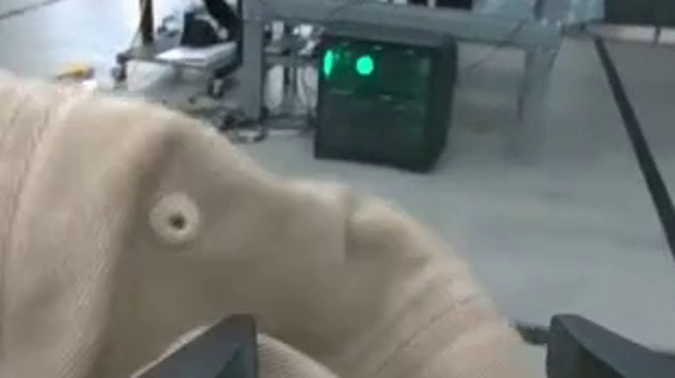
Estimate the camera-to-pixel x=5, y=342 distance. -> Approx. 12cm
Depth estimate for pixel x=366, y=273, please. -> Approx. 13cm
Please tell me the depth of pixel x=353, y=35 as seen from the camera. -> Approx. 266cm
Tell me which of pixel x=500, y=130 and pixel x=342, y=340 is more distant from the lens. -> Pixel x=500, y=130
